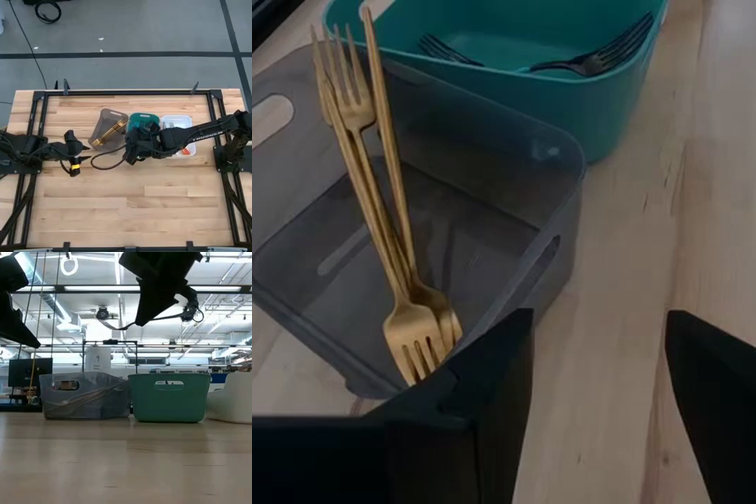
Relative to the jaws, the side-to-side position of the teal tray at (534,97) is 28 mm to the left.
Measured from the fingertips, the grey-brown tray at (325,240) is 229 mm away.
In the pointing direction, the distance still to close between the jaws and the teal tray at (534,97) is 157 mm.
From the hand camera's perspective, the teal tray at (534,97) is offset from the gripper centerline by 53 mm up.
